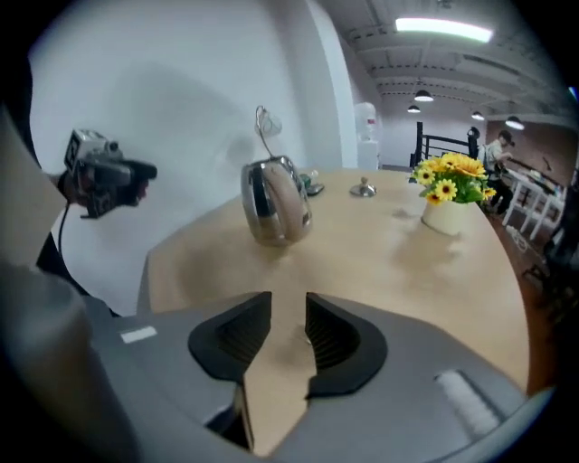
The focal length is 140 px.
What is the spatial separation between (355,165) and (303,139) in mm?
703

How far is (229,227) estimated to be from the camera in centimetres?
41.4

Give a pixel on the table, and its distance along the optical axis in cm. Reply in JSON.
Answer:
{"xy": [389, 263], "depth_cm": 20.0}

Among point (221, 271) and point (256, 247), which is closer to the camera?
point (221, 271)

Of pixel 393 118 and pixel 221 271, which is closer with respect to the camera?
pixel 221 271

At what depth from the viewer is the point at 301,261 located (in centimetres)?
24.7

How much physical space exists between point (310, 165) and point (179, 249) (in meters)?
1.107

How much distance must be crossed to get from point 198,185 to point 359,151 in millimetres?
1661

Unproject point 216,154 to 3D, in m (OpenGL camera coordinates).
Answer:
(-0.339, 0.342, -0.538)

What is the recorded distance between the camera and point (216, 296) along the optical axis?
0.212 m

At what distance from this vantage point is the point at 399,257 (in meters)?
0.204

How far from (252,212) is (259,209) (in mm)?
20

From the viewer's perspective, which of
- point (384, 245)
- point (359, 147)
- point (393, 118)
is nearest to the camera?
point (384, 245)

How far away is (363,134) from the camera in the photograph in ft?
4.310

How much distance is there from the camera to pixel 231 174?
24.50 inches

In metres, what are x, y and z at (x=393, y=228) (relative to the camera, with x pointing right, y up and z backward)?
(0.231, 0.001, -0.266)

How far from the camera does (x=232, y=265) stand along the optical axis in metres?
0.271

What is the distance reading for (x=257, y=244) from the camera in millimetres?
315
